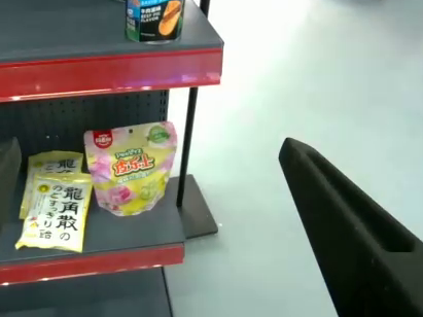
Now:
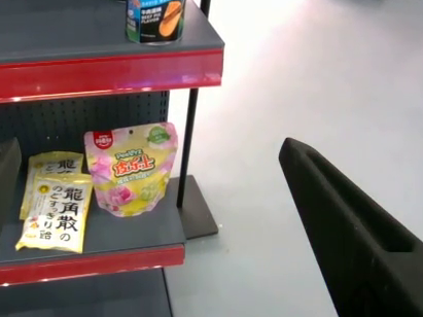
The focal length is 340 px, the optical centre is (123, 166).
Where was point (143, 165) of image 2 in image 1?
[143, 164]
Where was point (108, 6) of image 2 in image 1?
[107, 5]
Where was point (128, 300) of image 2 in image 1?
[128, 299]
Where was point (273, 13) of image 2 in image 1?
[273, 13]
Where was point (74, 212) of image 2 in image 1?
[74, 211]
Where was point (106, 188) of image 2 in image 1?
[106, 188]
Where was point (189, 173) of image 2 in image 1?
[189, 172]
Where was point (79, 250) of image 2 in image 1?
[79, 249]
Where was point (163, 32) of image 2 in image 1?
[162, 31]
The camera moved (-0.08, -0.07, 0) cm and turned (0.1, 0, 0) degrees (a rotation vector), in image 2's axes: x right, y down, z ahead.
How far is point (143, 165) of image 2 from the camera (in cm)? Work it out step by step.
Match in image 1: (143, 164)
Lens distortion: small
Without the rotation = (143, 164) rotated by (-0.1, 0, 0) degrees = (143, 165)
Shift in x = 143 - 143 = 0 px, too small to triangulate
Depth by eye ≈ 65.6 cm
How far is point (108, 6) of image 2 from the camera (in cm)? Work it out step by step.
Match in image 1: (107, 5)
Lens distortion: small
Without the rotation = (107, 5) rotated by (-0.1, 0, 0) degrees = (107, 6)
Shift in x = 107 - 108 = -1 px, too small to triangulate
Depth by eye ≈ 46.4 cm
